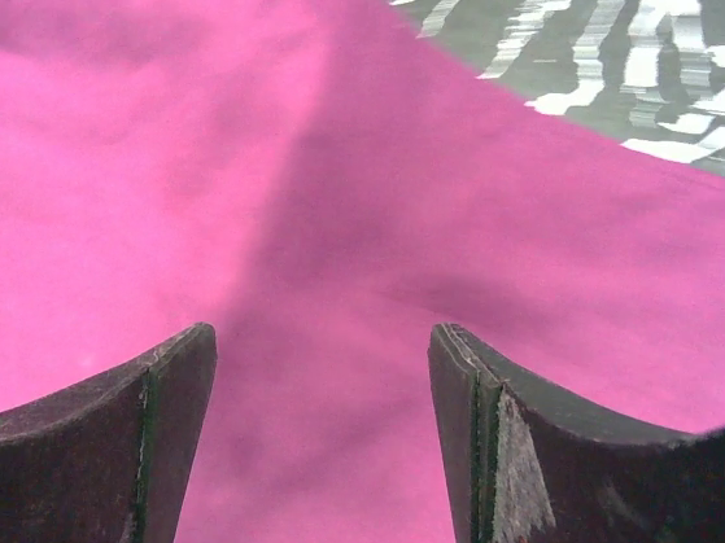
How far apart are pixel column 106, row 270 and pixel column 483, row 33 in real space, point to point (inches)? Close to 7.6 inches.
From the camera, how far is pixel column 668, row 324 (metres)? I'd estimate 0.231 metres.
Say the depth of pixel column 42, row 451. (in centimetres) About 6.0 centimetres from the camera.
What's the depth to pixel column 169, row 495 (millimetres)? Maybe 106 millimetres.
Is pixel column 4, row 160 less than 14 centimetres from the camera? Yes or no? No.
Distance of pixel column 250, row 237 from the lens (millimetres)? It's 224 millimetres away.
